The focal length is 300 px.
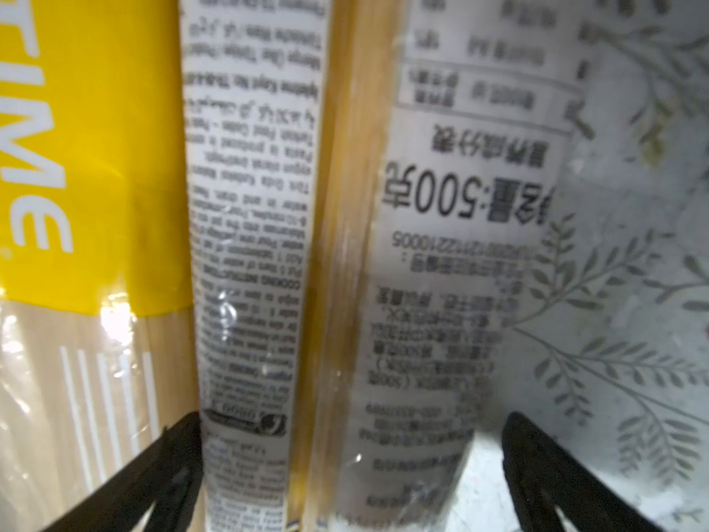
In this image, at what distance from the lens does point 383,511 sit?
0.081m

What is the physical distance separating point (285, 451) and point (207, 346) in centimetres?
3.3

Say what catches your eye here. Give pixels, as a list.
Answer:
- clear bag (434, 221)

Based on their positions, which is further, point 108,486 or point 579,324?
point 579,324

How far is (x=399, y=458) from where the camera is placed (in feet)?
0.248

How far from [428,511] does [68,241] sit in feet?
0.379

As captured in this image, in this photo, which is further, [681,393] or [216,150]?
[681,393]

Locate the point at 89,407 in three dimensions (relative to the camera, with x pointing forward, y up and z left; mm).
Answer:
(88, -38, 77)

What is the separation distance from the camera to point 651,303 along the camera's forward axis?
8.1 cm

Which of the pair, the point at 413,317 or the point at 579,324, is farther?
the point at 579,324

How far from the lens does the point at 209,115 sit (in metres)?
0.062

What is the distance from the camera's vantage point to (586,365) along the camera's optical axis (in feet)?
0.290

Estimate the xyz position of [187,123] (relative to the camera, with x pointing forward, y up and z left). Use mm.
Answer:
(65, 30, 37)

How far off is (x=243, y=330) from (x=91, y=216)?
0.147 feet

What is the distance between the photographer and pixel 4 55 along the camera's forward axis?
60mm

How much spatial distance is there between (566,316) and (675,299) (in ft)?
0.087

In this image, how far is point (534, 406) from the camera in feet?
0.310

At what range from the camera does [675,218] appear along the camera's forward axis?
0.074 metres
